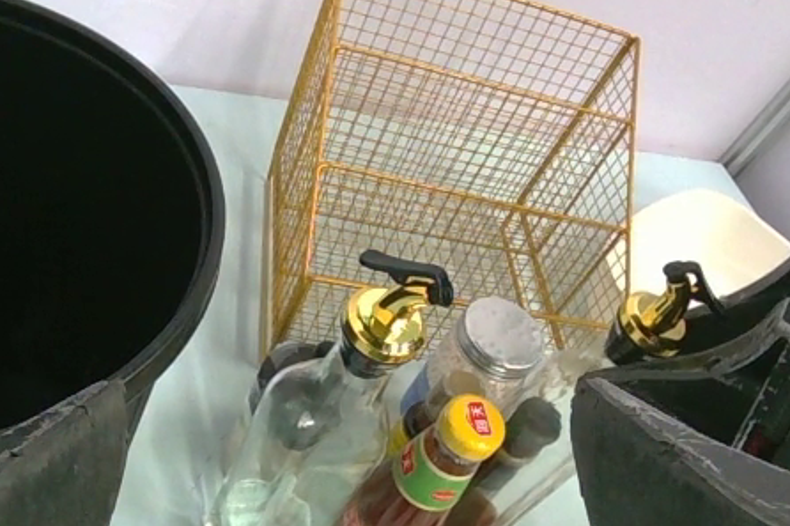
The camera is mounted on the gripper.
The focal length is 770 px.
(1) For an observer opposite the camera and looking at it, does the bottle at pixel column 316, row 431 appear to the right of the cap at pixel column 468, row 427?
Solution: yes
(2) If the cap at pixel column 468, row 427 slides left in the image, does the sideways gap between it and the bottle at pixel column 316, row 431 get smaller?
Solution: yes
